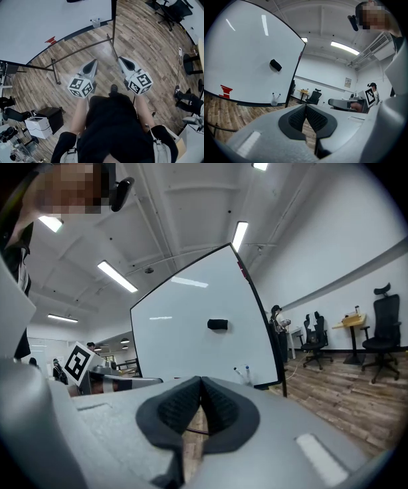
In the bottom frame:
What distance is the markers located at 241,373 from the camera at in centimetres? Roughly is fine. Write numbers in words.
Forty-eight centimetres
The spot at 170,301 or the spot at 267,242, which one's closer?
The spot at 170,301
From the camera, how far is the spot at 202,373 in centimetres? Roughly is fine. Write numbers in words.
Sixty-three centimetres
